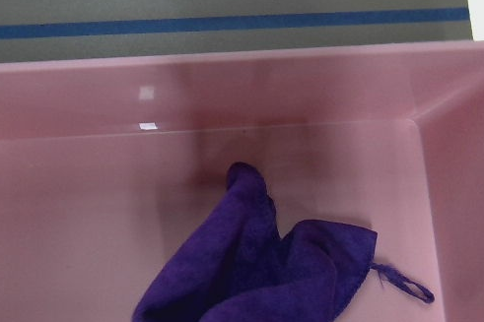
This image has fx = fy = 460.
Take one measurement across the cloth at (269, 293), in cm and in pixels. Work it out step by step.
Actual span ≈ 13.2 cm
Endpoints: (147, 290), (352, 296)
Span in the image = √((352 − 147)² + (296 − 290)²) = 205 px
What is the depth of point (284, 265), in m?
0.293
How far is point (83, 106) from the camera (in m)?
0.257
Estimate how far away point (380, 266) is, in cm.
30.3
